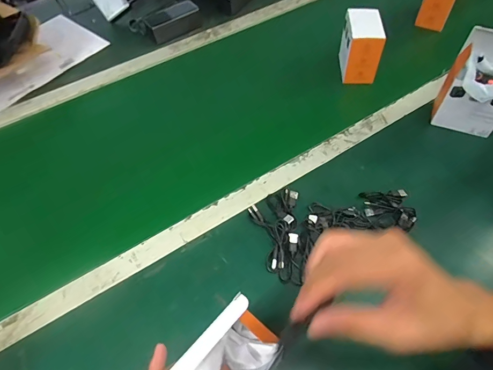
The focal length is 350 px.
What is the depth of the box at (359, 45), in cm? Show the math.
Endpoints: (368, 8), (355, 84)
Actual size ≈ 16.2 cm
Size in pixels = sqrt((368 - 355)^2 + (84 - 8)^2) = 77 px
Depth = focal length * actual size / size in pixels = 350 * 16.2 / 77 = 73.6 cm
